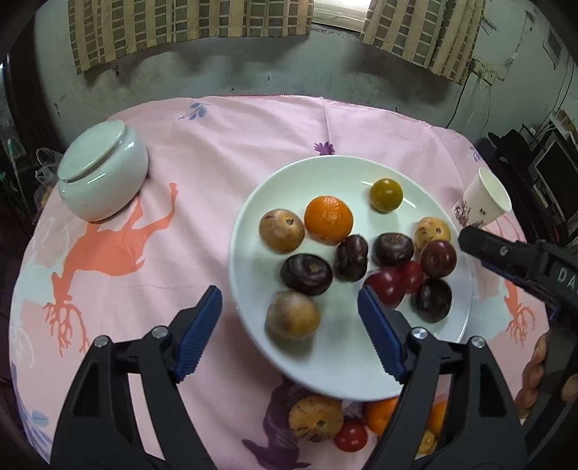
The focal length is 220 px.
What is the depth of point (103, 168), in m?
0.170
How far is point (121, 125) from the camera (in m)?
0.190
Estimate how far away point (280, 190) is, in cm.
22.6
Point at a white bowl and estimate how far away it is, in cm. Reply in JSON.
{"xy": [103, 167], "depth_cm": 17.0}
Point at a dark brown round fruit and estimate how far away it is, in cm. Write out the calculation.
Pixel: (307, 274)
Edges: (283, 263), (331, 283)
Span in pixels = √((331 − 283)² + (283 − 263)²) = 52 px
True span ≈ 4.3 cm
Depth = focal length × true span / span in pixels = 220 × 4.3 / 52 = 18.2 cm
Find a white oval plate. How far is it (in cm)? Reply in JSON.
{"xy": [338, 363], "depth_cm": 15.8}
